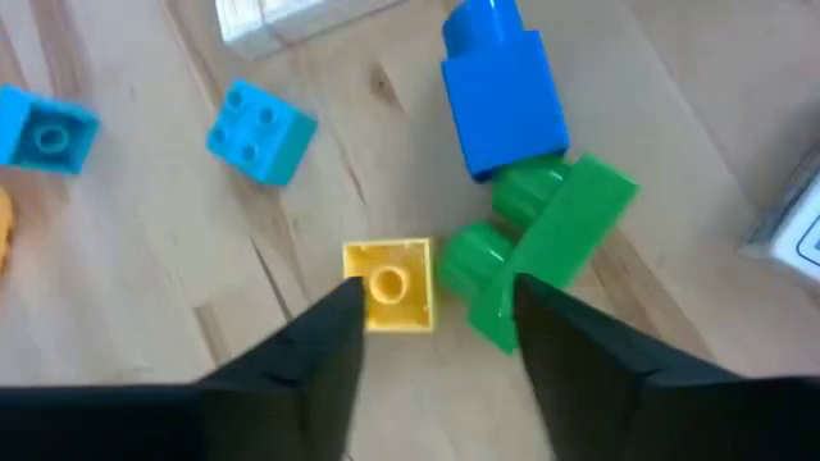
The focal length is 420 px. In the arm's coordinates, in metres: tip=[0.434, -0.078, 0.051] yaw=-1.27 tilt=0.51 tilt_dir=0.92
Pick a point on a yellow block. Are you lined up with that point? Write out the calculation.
Yellow block: at (391, 261)
Spot straight below the gripper: (469, 287)
Gap right in the picture ≈ -0.027 m
Gap up in the picture ≈ 0.007 m
Picture right, in the arm's axes = (cos(yaw), sin(yaw)) = (cos(-1.27), sin(-1.27)) = (0.296, -0.955)
Picture up, in the arm's axes = (-sin(yaw), cos(yaw)) = (0.955, 0.296)
Move = gap right × picture right + gap up × picture up = -0.027 × (0.296, -0.955) + 0.007 × (0.955, 0.296) = (-0.001, 0.028) m
Target = tip + move = (0.434, -0.078) + (-0.001, 0.028) = (0.433, -0.050) m
Distance to move = √((-0.001)² + 0.028²) = 0.028 m
Lined up (within 0.02 m)? 0.028 ≥ 0.02, so no
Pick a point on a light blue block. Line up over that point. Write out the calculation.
Light blue block: at (260, 136)
Spot straight below the gripper: (469, 287)
Gap right in the picture ≈ -0.081 m
Gap up in the picture ≈ 0.057 m
Picture right, in the arm's axes = (cos(yaw), sin(yaw)) = (cos(-1.27), sin(-1.27)) = (0.296, -0.955)
Picture up, in the arm's axes = (-sin(yaw), cos(yaw)) = (0.955, 0.296)
Move = gap right × picture right + gap up × picture up = -0.081 × (0.296, -0.955) + 0.057 × (0.955, 0.296) = (0.030, 0.094) m
Target = tip + move = (0.434, -0.078) + (0.030, 0.094) = (0.464, 0.016) m
Distance to move = √(0.030² + 0.094²) = 0.099 m
Lined up before the move (within 0.02 m)? 0.099 ≥ 0.02, so no
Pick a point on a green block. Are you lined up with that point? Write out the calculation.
Green block: at (565, 200)
Spot straight below the gripper: (469, 287)
Gap right in the picture ≈ 0.030 m
Gap up in the picture ≈ 0.027 m
Picture right, in the arm's axes = (cos(yaw), sin(yaw)) = (cos(-1.27), sin(-1.27)) = (0.296, -0.955)
Picture up, in the arm's axes = (-sin(yaw), cos(yaw)) = (0.955, 0.296)
Move = gap right × picture right + gap up × picture up = 0.030 × (0.296, -0.955) + 0.027 × (0.955, 0.296) = (0.035, -0.021) m
Target = tip + move = (0.434, -0.078) + (0.035, -0.021) = (0.469, -0.099) m
Distance to move = √(0.035² + (-0.021)²) = 0.041 m
Lined up (within 0.02 m)? 0.041 ≥ 0.02, so no
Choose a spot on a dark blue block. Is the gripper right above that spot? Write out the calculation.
Dark blue block: at (508, 115)
Spot straight below the gripper: (469, 287)
Gap right in the picture ≈ 0.014 m
Gap up in the picture ≈ 0.053 m
Picture right, in the arm's axes = (cos(yaw), sin(yaw)) = (cos(-1.27), sin(-1.27)) = (0.296, -0.955)
Picture up, in the arm's axes = (-sin(yaw), cos(yaw)) = (0.955, 0.296)
Move = gap right × picture right + gap up × picture up = 0.014 × (0.296, -0.955) + 0.053 × (0.955, 0.296) = (0.055, 0.002) m
Target = tip + move = (0.434, -0.078) + (0.055, 0.002) = (0.489, -0.076) m
Distance to move = √(0.055² + 0.002²) = 0.055 m
Lined up (within 0.02 m)? 0.055 ≥ 0.02, so no
